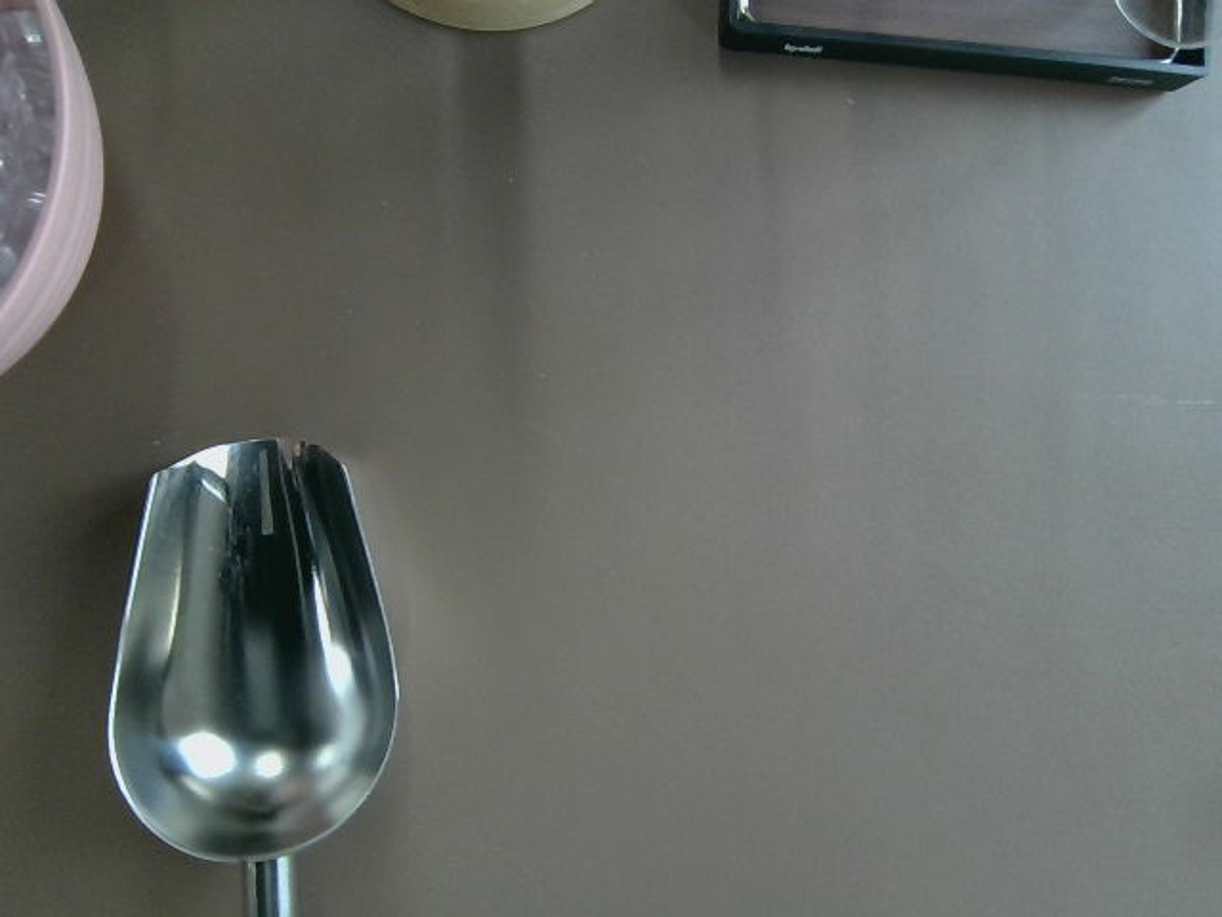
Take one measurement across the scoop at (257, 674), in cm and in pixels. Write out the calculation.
True span ≈ 14.7 cm
Opposite edges: (231, 861), (291, 443)
Apparent span = √((291 − 231)² + (861 − 443)²) = 422 px
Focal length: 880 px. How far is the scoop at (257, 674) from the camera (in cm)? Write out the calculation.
Depth = focal length × true span / apparent span = 880 × 14.7 / 422 = 30.7 cm
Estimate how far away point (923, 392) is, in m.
0.378
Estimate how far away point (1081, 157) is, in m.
0.388
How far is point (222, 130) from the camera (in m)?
0.344
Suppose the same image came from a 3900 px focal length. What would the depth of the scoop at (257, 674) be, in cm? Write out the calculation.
Depth = focal length × true span / apparent span = 3900 × 14.7 / 422 = 135.9 cm
